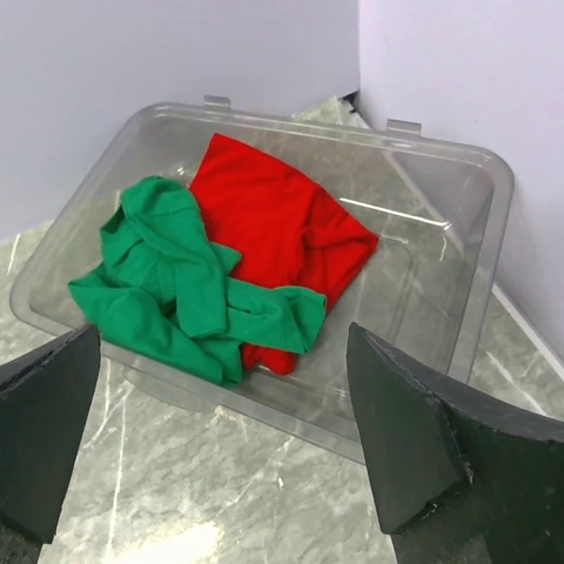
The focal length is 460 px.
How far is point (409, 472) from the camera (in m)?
0.09
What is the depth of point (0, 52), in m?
0.46
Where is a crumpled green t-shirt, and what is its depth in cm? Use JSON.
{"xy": [182, 288], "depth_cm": 44.9}
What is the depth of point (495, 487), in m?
0.06
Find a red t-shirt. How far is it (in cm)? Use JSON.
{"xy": [281, 216], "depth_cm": 50.7}
